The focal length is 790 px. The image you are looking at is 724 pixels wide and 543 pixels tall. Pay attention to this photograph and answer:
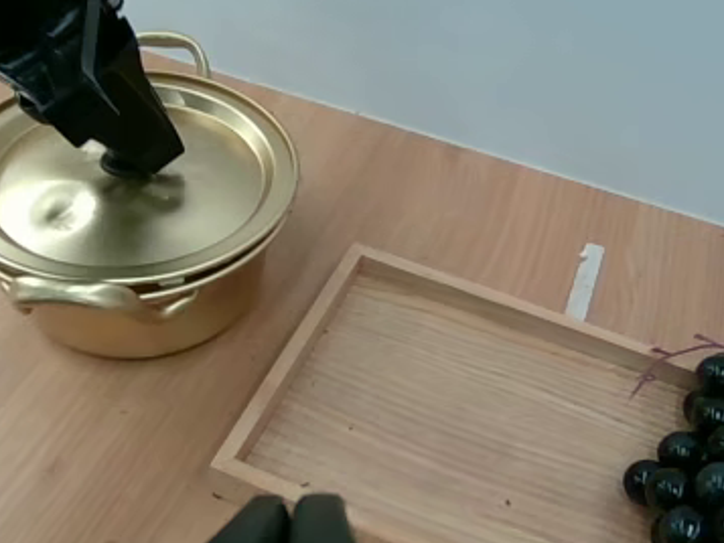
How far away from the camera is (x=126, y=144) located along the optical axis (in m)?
0.369

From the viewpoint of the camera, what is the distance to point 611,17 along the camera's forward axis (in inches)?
18.07

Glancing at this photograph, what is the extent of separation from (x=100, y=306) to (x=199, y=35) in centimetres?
32.1

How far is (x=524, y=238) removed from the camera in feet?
1.624

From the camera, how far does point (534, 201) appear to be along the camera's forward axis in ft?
1.711

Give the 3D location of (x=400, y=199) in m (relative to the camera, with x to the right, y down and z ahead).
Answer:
(0.025, -0.046, 0.514)

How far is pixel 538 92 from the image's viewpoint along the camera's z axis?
0.508 metres

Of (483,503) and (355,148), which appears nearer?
(483,503)

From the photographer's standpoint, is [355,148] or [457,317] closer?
[457,317]

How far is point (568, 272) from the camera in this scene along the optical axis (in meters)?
0.477

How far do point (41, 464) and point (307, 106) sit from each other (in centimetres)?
32.0

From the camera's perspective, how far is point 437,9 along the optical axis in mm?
499

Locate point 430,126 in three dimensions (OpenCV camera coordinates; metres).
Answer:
(0.049, -0.102, 0.559)

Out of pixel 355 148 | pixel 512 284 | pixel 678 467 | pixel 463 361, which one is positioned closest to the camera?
pixel 678 467

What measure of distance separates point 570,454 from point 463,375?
0.067 metres

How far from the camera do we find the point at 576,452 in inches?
14.78

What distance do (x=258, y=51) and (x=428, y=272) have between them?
239mm

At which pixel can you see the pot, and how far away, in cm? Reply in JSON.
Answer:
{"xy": [126, 304], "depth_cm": 33.3}
